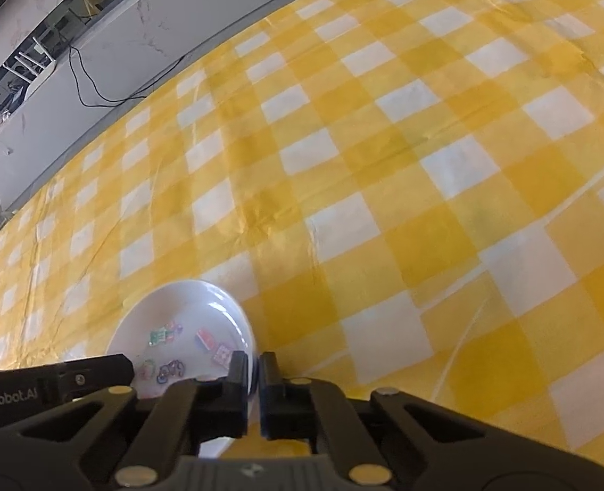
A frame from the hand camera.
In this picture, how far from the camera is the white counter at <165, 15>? 121.5 centimetres
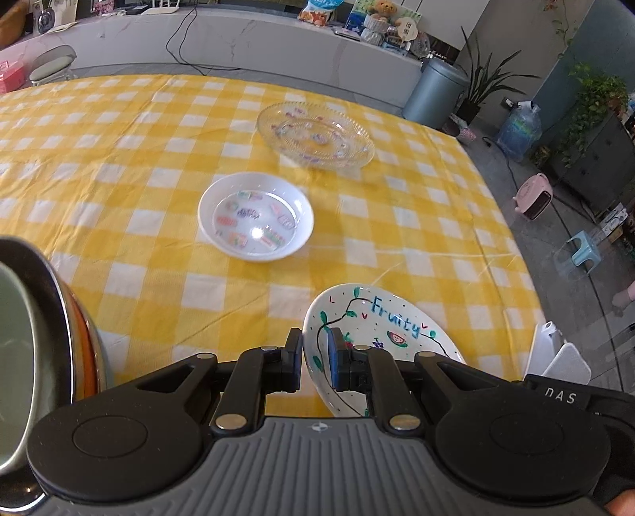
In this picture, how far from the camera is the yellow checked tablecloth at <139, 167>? 24.4 centimetres
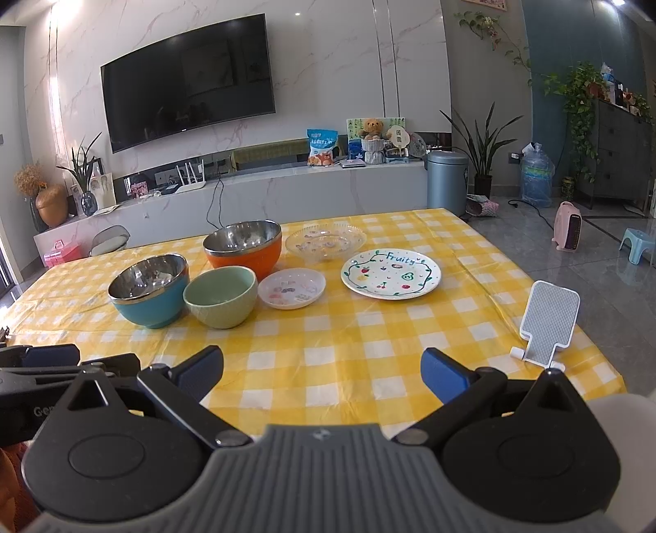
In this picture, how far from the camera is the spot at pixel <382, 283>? 42.6 centimetres
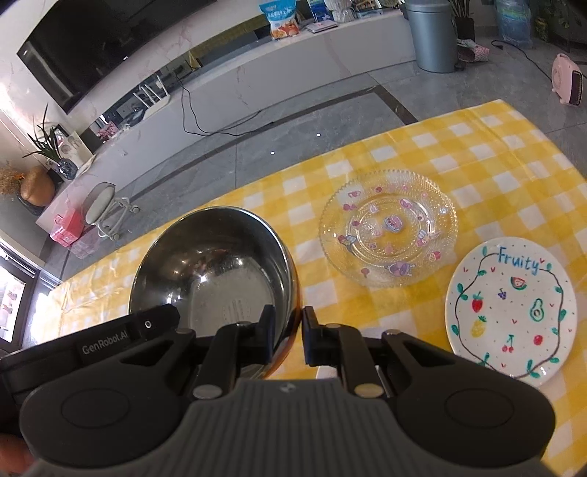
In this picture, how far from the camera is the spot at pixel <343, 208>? 30.8 centimetres
